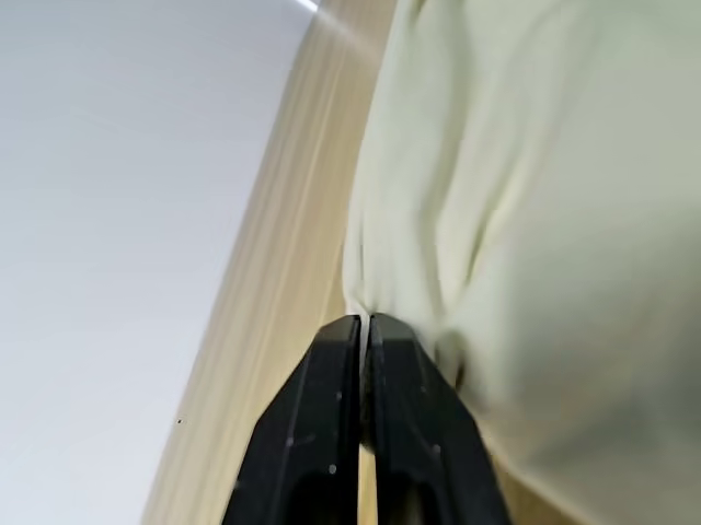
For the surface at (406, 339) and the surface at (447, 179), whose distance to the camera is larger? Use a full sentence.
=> Comparing how far the surface at (406, 339) and the surface at (447, 179) are from the camera, the farther is the surface at (447, 179).
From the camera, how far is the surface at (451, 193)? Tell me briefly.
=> The surface at (451, 193) is at a depth of 10.6 cm.
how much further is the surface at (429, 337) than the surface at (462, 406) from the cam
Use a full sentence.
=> The range offset of the surface at (429, 337) beyond the surface at (462, 406) is 2.1 cm.
